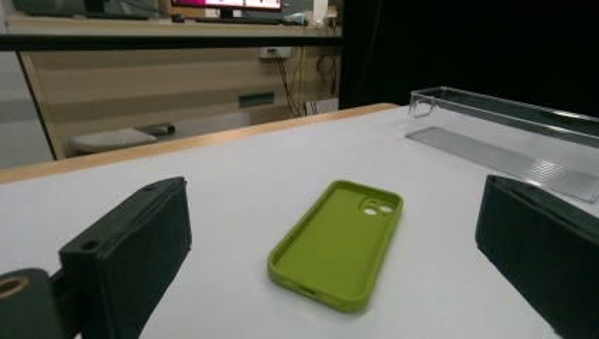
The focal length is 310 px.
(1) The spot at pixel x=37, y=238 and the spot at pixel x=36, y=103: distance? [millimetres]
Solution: Around 1147 millimetres.
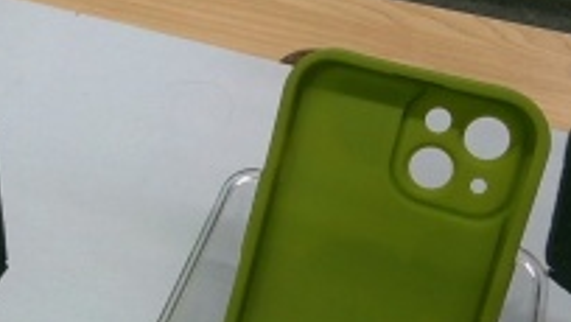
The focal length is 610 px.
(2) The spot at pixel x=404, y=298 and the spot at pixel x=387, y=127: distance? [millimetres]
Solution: Around 52 millimetres.
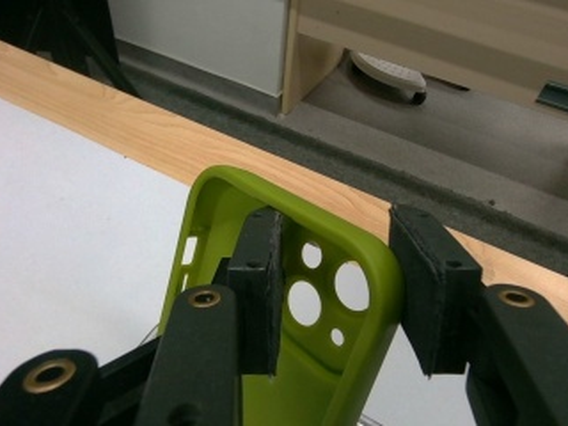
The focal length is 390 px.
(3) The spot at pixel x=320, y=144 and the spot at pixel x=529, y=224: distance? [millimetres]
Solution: Around 765 millimetres.
